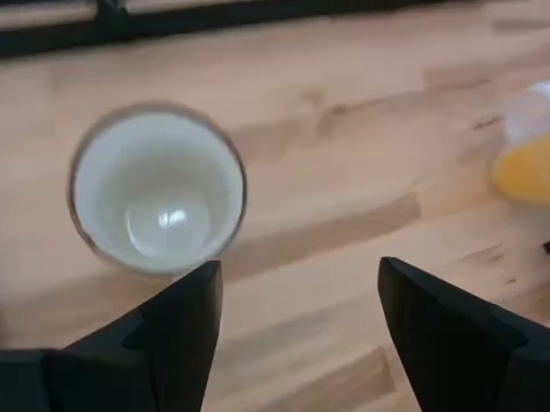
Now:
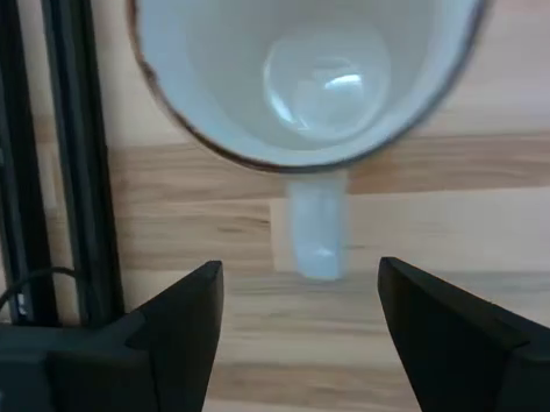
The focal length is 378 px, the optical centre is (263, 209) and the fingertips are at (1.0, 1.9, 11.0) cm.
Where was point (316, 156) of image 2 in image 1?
[174, 263]
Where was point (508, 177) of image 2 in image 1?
[285, 258]
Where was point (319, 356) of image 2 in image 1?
out of view
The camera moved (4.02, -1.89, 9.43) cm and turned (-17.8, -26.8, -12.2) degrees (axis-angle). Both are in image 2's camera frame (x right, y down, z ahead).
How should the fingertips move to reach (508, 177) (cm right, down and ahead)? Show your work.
Match in image 1: (285, 258)
Lens distortion: small, but the point shifts too little to triangulate reliably
Depth ≈ 19.3 cm
Right of the camera ≈ 12.7 cm
Down from the camera ≈ -1.7 cm
Offset = (right, down, depth) - fingertips = (12.7, -1.7, 19.3) - (1.0, 1.9, 11.0) = (11.7, -3.6, 8.3) cm
Between the fingers? no
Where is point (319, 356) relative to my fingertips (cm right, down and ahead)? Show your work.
Match in image 1: out of view, so can't triangulate
Depth ≈ 22.4 cm
Right of the camera = (x - centre x) × depth / focal length = (319 - 263) × 22.4 / 378 = 3.3 cm
Down from the camera = (y - centre y) × depth / focal length = (356 - 209) × 22.4 / 378 = 8.7 cm
Offset = (right, down, depth) - fingertips = (3.3, 8.7, 22.4) - (1.0, 1.9, 11.0) = (2.3, 6.8, 11.4) cm
Between the fingers? no
